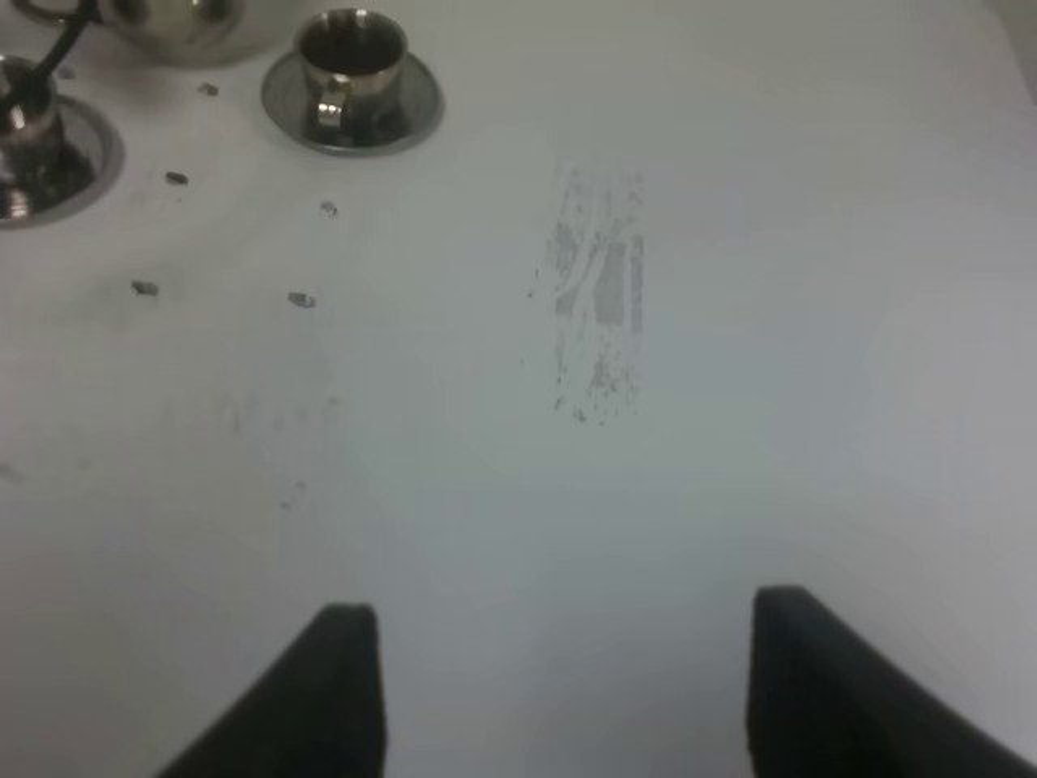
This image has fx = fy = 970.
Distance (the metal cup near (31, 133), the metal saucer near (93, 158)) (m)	0.037
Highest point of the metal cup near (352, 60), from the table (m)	0.040
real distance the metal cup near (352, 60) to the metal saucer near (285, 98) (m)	0.043
